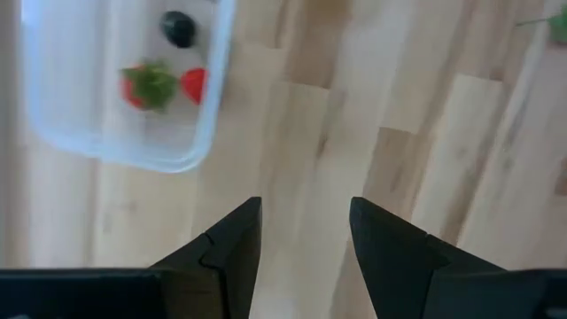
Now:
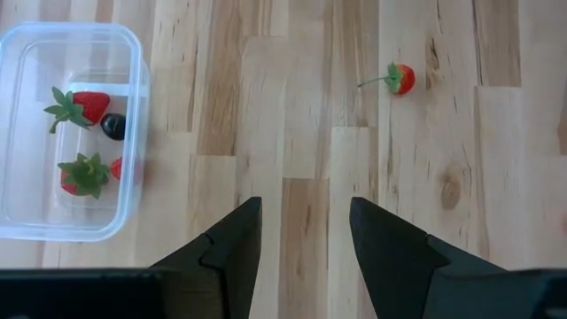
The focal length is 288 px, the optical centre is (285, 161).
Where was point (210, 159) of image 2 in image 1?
[297, 87]
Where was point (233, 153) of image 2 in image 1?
[327, 85]
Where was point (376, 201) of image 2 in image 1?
[480, 173]
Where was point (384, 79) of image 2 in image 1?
[550, 21]
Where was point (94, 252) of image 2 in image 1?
[156, 172]
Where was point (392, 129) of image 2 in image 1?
[530, 91]
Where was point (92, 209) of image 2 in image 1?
[155, 127]
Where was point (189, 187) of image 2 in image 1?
[268, 118]
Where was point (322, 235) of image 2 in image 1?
[410, 198]
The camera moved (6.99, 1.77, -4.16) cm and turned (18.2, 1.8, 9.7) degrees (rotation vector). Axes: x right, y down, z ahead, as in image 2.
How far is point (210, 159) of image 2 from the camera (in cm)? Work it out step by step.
Same point in image 1: (297, 87)
Lens distortion: small
Without the rotation = (297, 87) rotated by (-18.2, -1.8, -9.7) degrees = (283, 179)
Disparity in x = 283 − 210 = 73 px
Pixels from centre = 283 − 285 = -2 px
Depth = (focal length × move right − pixels from centre × move ahead) / disparity = (288 × 6.99 − (-2) × (-4.16)) / 73 = (2013.12 − 8.32) / 73 = 2004.8 / 73 = 27.5 cm
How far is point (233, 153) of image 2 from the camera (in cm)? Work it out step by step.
Same point in image 1: (327, 85)
Lens distortion: small
Without the rotation = (327, 85) rotated by (-18.2, -1.8, -9.7) degrees = (311, 173)
Disparity in x = 311 − 233 = 78 px
Pixels from centre = 311 − 285 = 26 px
Depth = (focal length × move right − pixels from centre × move ahead) / disparity = (288 × 6.99 − 26 × (-4.16)) / 78 = (2013.12 − (-108.16)) / 78 = 2121.28 / 78 = 27.2 cm
